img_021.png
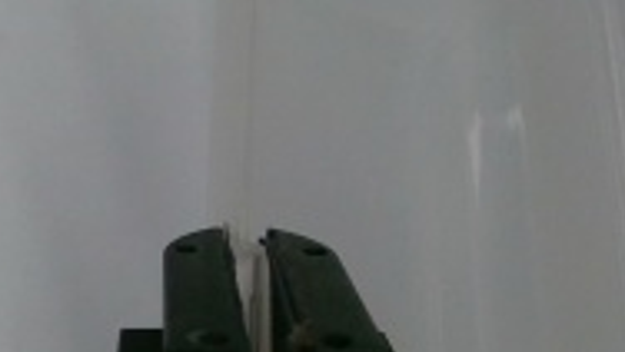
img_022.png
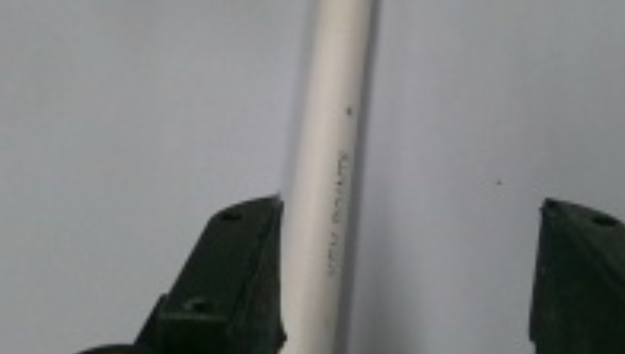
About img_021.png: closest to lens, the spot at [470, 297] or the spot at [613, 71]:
spot at [470, 297]
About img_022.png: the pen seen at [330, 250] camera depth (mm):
144
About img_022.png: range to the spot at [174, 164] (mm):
168
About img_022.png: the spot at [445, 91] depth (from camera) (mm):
167
